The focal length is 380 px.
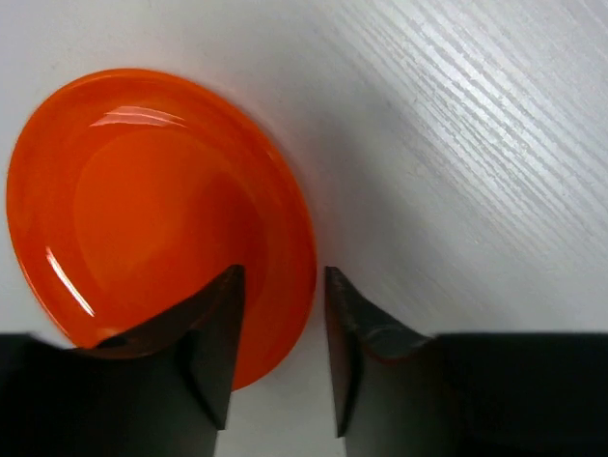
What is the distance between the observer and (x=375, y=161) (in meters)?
0.15

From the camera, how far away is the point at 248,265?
166 mm

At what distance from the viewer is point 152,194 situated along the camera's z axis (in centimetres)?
16.4

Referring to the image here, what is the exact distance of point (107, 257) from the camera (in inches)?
7.05

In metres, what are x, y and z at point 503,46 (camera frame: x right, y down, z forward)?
(0.068, -0.062, 0.130)

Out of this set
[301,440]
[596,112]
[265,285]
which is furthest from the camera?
[301,440]

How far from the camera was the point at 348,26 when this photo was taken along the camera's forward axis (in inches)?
5.43

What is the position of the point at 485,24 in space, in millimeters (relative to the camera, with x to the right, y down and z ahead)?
(62, -69, 129)

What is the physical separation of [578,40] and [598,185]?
1.99 inches

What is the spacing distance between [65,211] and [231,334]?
0.12 m

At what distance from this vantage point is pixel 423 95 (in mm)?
140

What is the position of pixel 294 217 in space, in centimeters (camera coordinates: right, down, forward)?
(-0.4, -0.4, 15.6)

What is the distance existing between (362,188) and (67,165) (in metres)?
0.13

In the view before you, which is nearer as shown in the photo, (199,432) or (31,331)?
(199,432)

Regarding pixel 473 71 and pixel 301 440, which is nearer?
pixel 473 71

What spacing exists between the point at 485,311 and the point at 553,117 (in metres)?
0.08

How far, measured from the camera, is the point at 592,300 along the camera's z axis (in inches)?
5.87

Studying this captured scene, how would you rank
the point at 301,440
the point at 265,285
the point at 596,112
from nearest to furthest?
the point at 596,112 → the point at 265,285 → the point at 301,440

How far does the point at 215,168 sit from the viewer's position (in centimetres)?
15.6

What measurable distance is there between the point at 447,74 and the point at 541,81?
0.103 ft

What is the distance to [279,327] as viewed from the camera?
0.558 ft

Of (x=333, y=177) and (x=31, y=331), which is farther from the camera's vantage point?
(x=31, y=331)

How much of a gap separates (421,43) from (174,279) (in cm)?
14.2
